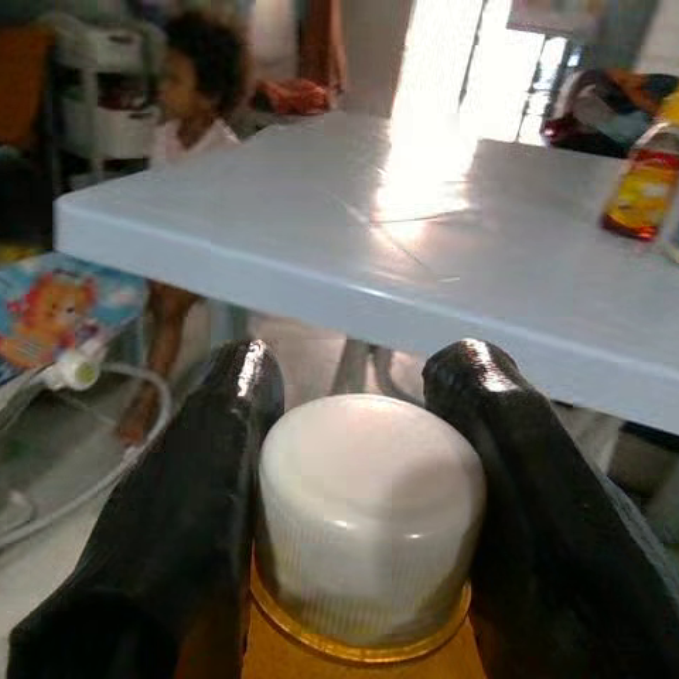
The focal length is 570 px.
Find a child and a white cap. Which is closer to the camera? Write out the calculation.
Child: pixel (205, 81), depth ≈ 117.6 cm
White cap: pixel (375, 491), depth ≈ 6.5 cm
Depths: 6.5 < 117.6
Answer: white cap
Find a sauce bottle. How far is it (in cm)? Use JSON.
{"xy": [635, 211], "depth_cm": 52.7}
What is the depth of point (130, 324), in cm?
112.8
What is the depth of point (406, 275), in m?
0.392
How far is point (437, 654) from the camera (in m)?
0.067
